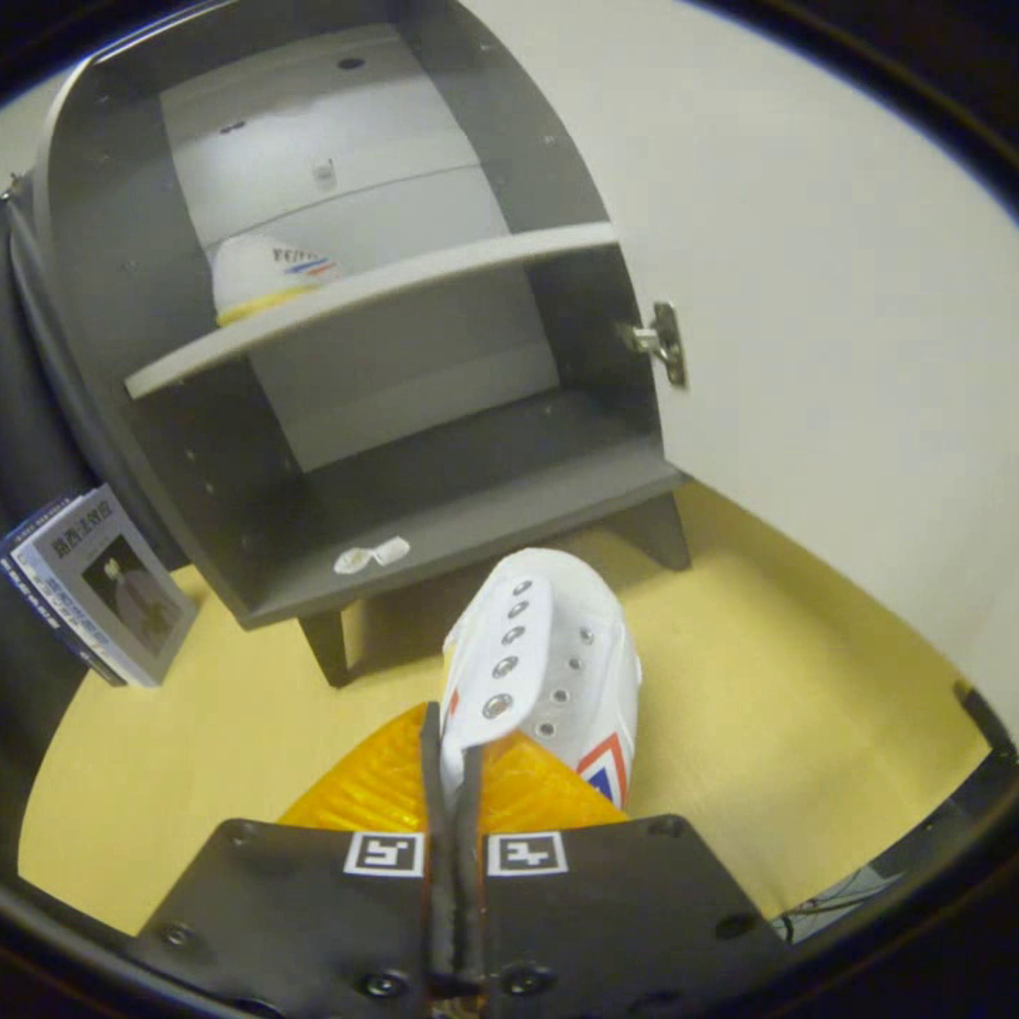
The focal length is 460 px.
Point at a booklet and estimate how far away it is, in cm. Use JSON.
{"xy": [98, 583], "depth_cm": 40.4}
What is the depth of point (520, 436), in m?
0.447
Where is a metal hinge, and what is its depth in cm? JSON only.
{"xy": [660, 340], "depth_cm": 25.7}
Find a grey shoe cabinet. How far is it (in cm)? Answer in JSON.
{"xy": [133, 326], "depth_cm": 23.6}
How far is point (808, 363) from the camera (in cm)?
14.9
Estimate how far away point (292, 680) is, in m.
0.409
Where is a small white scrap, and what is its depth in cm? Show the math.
Location: (364, 556)
Opposite edges: (333, 567), (410, 546)
Apparent size = √((410 − 333)² + (567 − 546)²) = 80 px
Actual size ≈ 5.9 cm
Distance from the camera = focal length × actual size / apparent size = 460 × 5.9 / 80 = 33.9 cm
